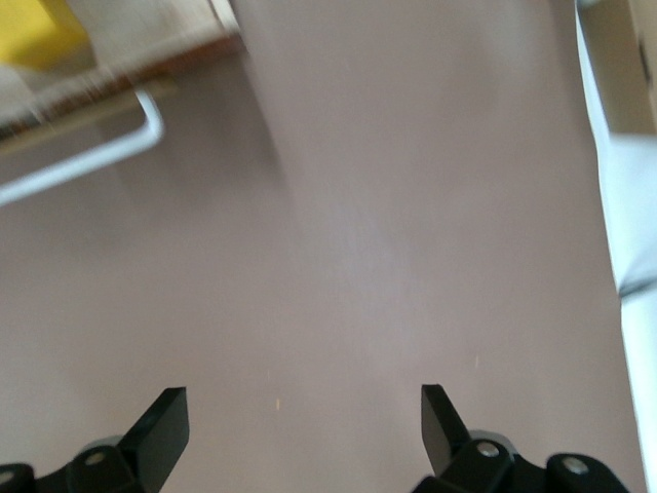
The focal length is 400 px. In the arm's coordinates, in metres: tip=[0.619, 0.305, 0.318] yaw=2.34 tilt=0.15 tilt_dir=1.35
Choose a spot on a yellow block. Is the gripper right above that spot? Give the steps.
Yellow block: at (42, 31)
Spot straight below the gripper: (296, 233)
Gap right in the picture ≈ -0.158 m
Gap up in the picture ≈ 0.173 m
Picture right, in the arm's axes = (cos(yaw), sin(yaw)) = (cos(2.34), sin(2.34)) = (-0.696, 0.718)
Picture up, in the arm's axes = (-sin(yaw), cos(yaw)) = (-0.718, -0.696)
Move = gap right * picture right + gap up * picture up = -0.158 * (-0.696, 0.718) + 0.173 * (-0.718, -0.696) = (-0.014, -0.234) m
Goal = tip + move = (0.619, 0.305) + (-0.014, -0.234) = (0.605, 0.071) m
Distance to move = sqrt((-0.014)^2 + (-0.234)^2) = 0.234 m
Lined up (within 0.02 m)? 0.234 >= 0.02, so no
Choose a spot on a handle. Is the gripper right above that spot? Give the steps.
Handle: at (149, 134)
Spot straight below the gripper: (296, 233)
Gap right in the picture ≈ -0.155 m
Gap up in the picture ≈ 0.116 m
Picture right, in the arm's axes = (cos(yaw), sin(yaw)) = (cos(2.34), sin(2.34)) = (-0.696, 0.718)
Picture up, in the arm's axes = (-sin(yaw), cos(yaw)) = (-0.718, -0.696)
Move = gap right * picture right + gap up * picture up = -0.155 * (-0.696, 0.718) + 0.116 * (-0.718, -0.696) = (0.025, -0.192) m
Goal = tip + move = (0.619, 0.305) + (0.025, -0.192) = (0.644, 0.113) m
Distance to move = sqrt(0.025^2 + (-0.192)^2) = 0.194 m
Lined up (within 0.02 m)? 0.194 >= 0.02, so no
